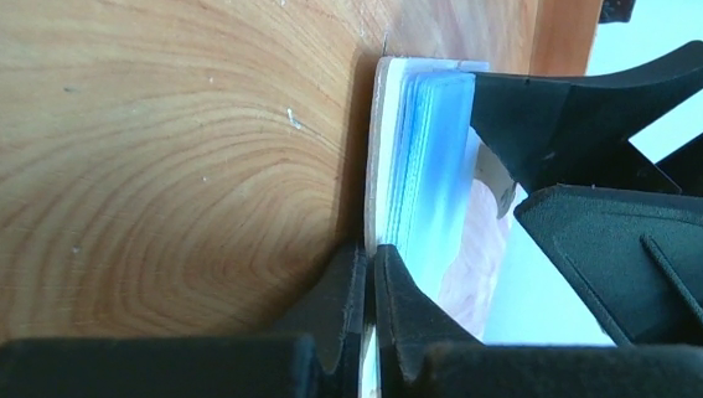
[request] Given the spot at (123,1) and the spot at (440,211), return the one farther from the camera.
[reply] The spot at (440,211).
[request] Which of the spot at (401,273) and the spot at (119,104) is at the greater distance from the camera?
[reply] The spot at (401,273).
[request] The spot at (325,207) or the spot at (249,257): which one is farther away from the camera?
[reply] The spot at (325,207).
[request] Compute the depth of the spot at (14,110) in camera coordinates. I need it in centimeters. Round it.
[reply] 5cm.
[request] What is the Euclidean distance between the spot at (123,1) and the spot at (401,273)? I need it in centimeters. Round it.
[reply] 8cm.
[request] In three-dimensional space, how far apart are the spot at (325,207) and the spot at (119,104)? I need it in centimeters. Round it.
[reply] 7cm.
